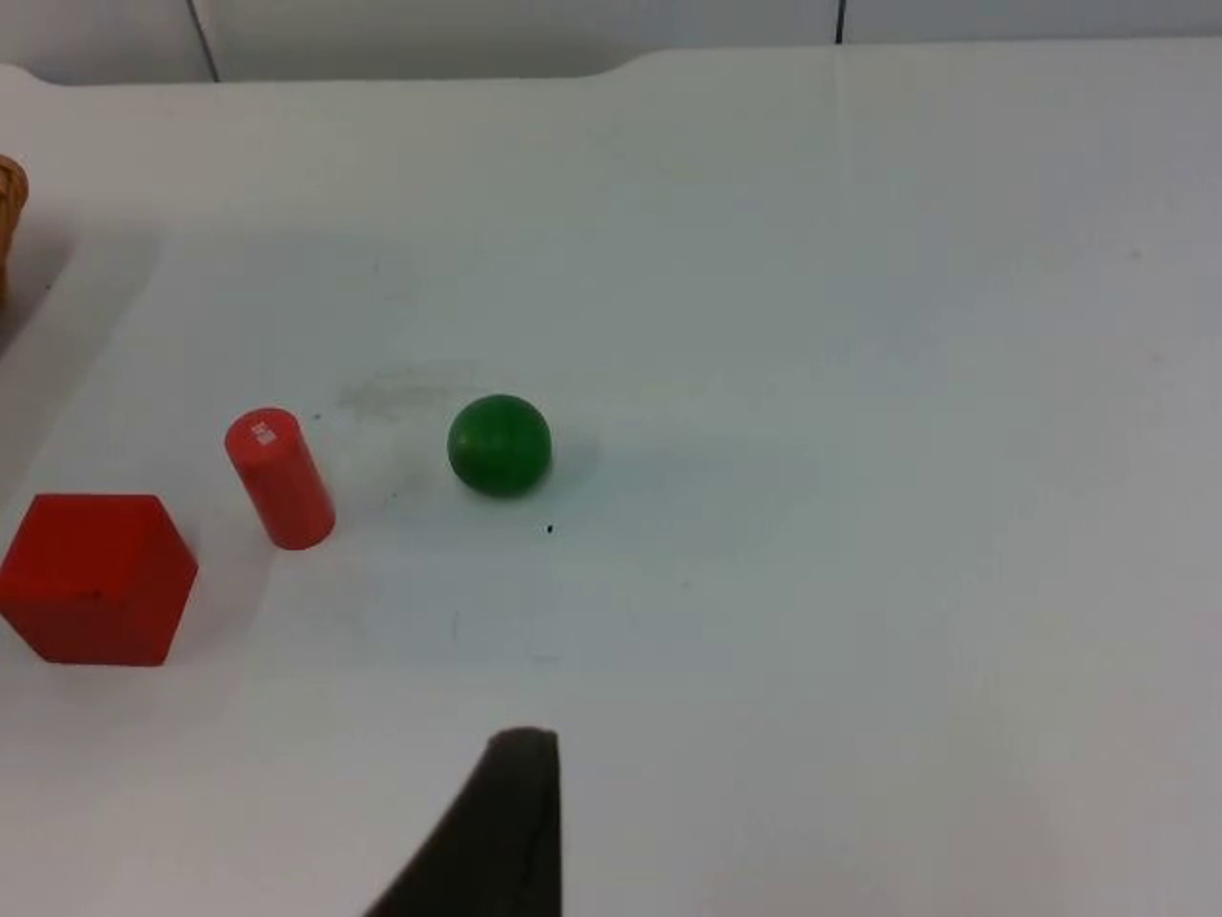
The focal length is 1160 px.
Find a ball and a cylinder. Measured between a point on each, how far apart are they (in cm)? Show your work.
Ball: pixel (503, 444), depth ≈ 48.2 cm
Cylinder: pixel (281, 480), depth ≈ 45.9 cm
Difference in the image plane ≈ 8.6 cm
Depth difference = 48.2 - 45.9 = 2.3 cm
Straight-line distance = sqrt(difference in the image plane^2 + depth difference^2) = sqrt(8.6^2 + 2.3^2) = 8.9 cm
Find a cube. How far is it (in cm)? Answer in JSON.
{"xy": [94, 581], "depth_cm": 42.7}
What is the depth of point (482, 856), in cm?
8.8
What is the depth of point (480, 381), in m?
0.56
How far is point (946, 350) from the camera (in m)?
0.55
